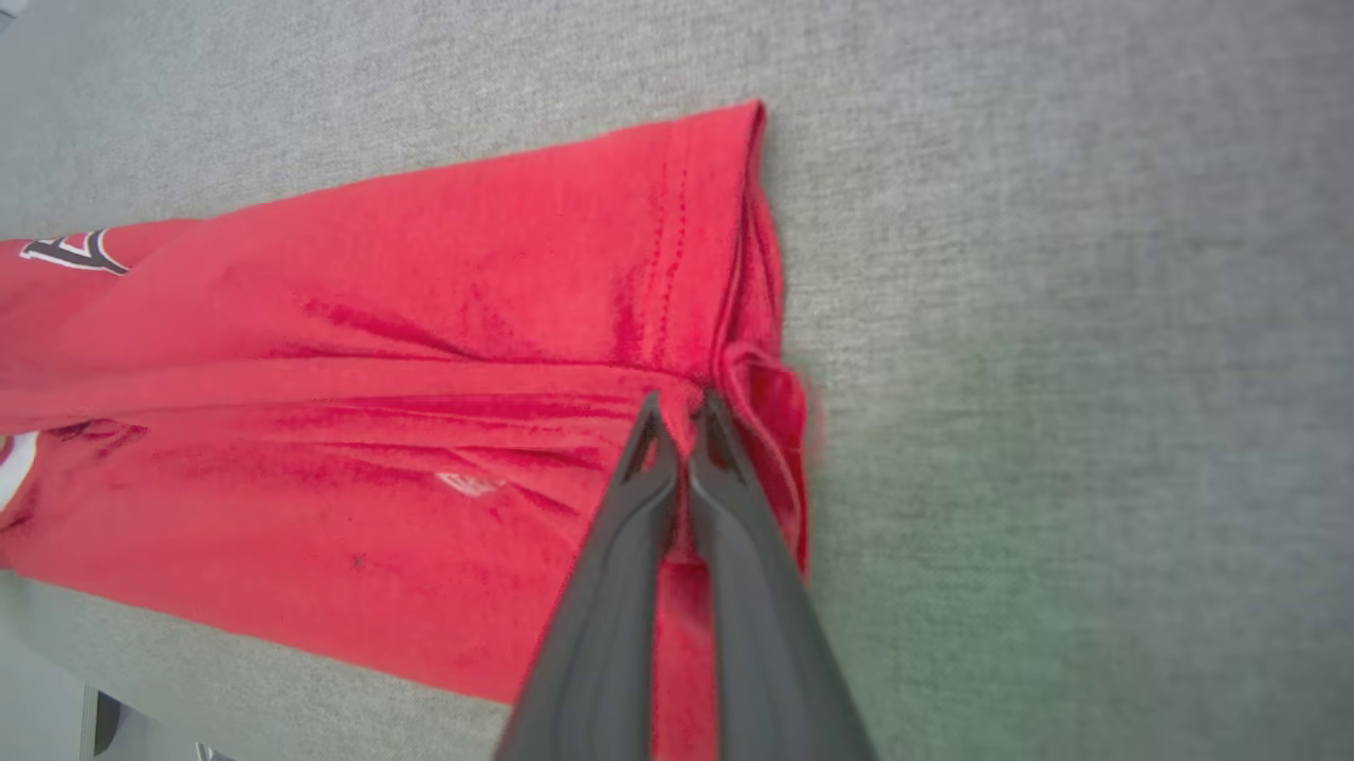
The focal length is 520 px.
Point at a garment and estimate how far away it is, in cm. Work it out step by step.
Pixel: (326, 376)
Opposite edges: (353, 184), (447, 687)
Size in the image = sqrt((447 - 353)^2 + (687 - 184)^2) = 512 px
Actual size ≈ 13.7 cm
Depth = focal length * actual size / size in the image = 520 * 13.7 / 512 = 13.9 cm
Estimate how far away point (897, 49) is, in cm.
10.0
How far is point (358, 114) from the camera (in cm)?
14.8
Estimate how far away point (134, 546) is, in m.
0.17
